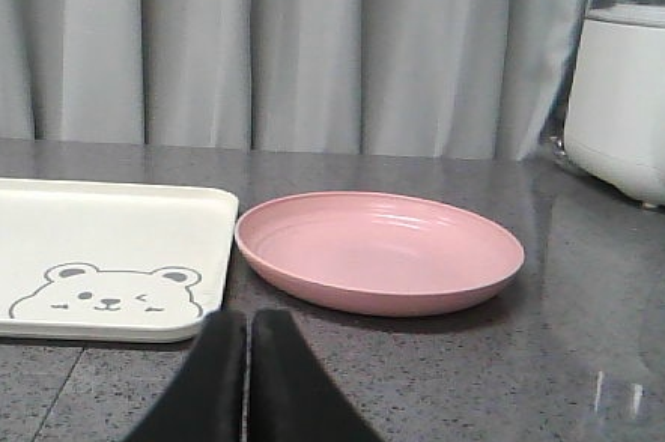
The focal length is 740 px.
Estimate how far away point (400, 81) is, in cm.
87.2
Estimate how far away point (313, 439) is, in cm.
8.0
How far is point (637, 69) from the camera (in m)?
0.676
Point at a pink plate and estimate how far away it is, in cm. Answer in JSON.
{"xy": [376, 254], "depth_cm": 55.1}
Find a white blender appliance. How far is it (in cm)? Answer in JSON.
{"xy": [650, 96], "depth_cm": 66.3}
